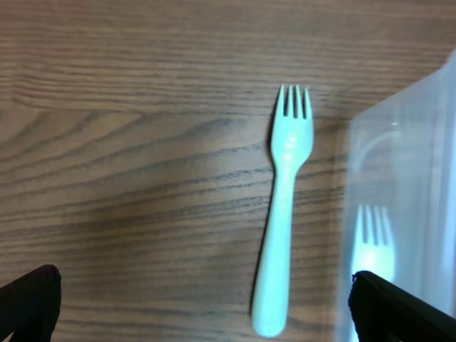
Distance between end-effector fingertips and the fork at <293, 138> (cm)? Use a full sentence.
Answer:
Measured from the fingertips, the fork at <293, 138> is 12.5 cm away.
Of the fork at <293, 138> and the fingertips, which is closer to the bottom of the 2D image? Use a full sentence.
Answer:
The fingertips are nearer the bottom of the 2D image than the fork at <293, 138>.
